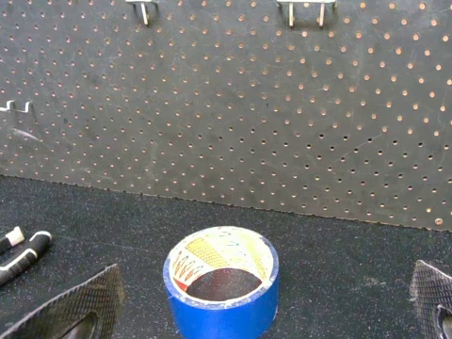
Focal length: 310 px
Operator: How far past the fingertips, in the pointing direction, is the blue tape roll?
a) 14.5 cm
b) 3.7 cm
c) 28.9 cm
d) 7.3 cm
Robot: d)
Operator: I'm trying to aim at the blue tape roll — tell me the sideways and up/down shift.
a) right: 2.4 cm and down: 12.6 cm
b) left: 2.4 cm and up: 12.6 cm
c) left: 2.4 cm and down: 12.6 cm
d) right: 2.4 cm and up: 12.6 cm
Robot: c)
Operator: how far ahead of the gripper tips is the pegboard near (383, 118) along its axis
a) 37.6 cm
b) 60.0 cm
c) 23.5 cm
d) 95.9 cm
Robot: c)
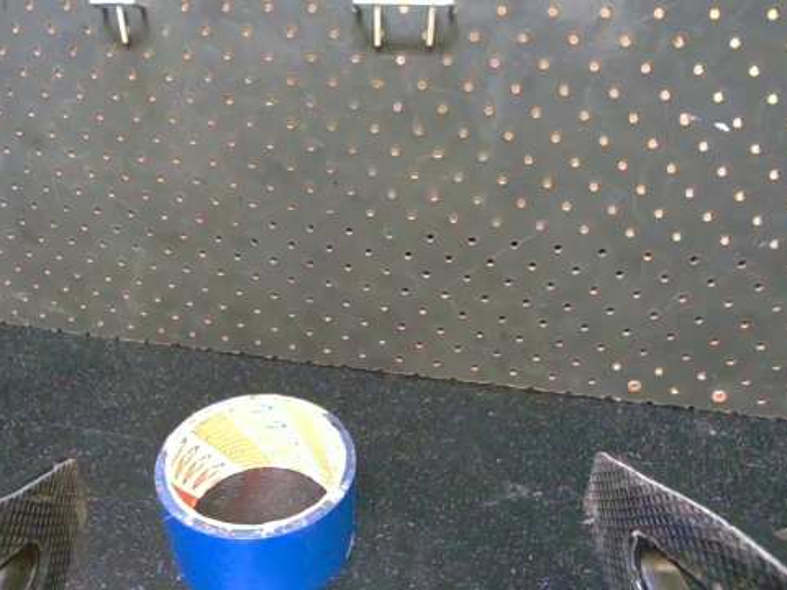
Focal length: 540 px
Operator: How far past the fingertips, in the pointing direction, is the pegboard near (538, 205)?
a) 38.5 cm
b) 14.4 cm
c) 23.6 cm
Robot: c)
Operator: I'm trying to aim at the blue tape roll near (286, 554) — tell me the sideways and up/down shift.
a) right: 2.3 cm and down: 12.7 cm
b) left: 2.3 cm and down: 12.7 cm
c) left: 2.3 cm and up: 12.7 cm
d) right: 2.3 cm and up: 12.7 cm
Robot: b)
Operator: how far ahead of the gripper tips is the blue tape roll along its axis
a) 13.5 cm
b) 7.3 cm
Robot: b)
